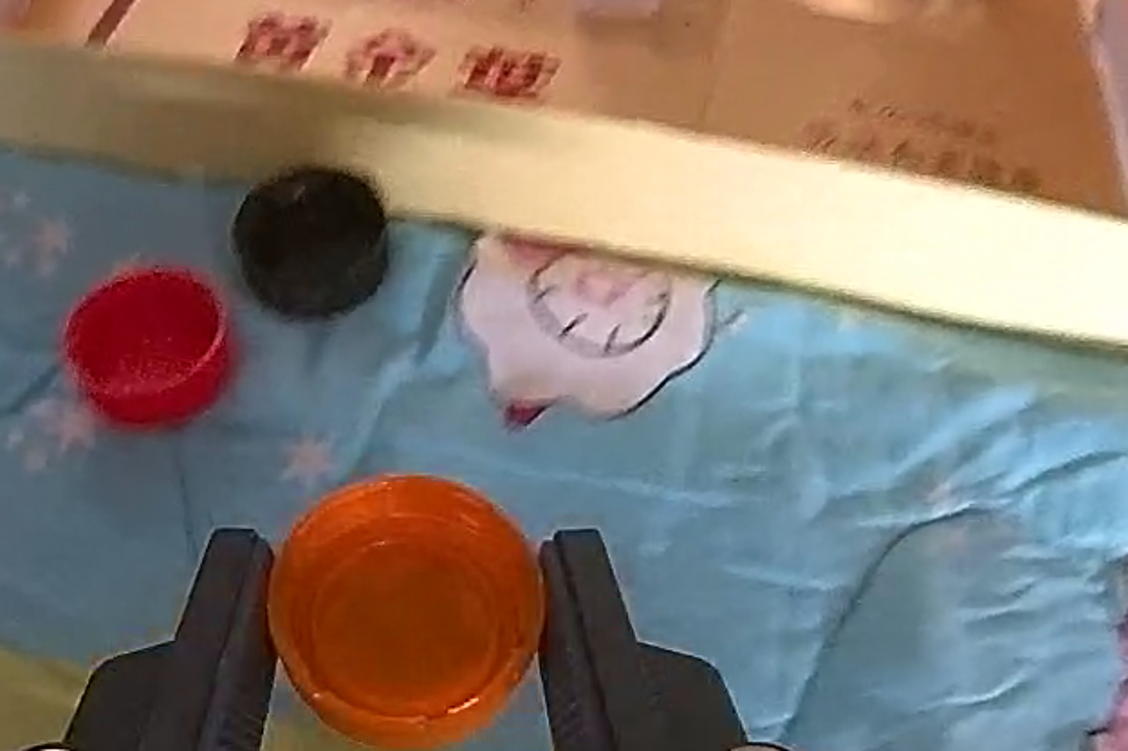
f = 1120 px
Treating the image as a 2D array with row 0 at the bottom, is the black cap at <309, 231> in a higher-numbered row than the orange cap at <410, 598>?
yes

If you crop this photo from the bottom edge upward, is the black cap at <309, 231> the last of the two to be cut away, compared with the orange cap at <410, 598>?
yes

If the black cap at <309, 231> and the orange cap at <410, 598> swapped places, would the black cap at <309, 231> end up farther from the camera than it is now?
no

